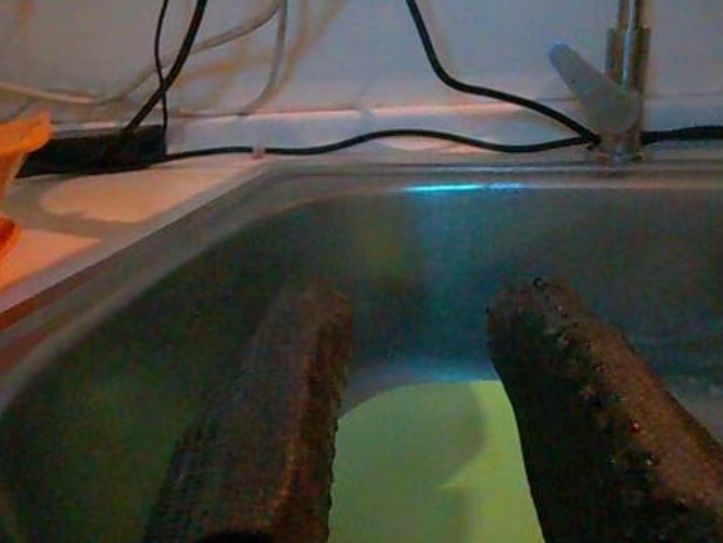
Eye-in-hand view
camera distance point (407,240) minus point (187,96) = -12.5 centimetres
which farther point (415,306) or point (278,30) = point (278,30)
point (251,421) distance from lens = 6.4 centimetres
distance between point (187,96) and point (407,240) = 26.9 centimetres
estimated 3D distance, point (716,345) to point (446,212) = 19.9 centimetres
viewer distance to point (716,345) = 38.6 centimetres
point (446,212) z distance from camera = 41.4 centimetres
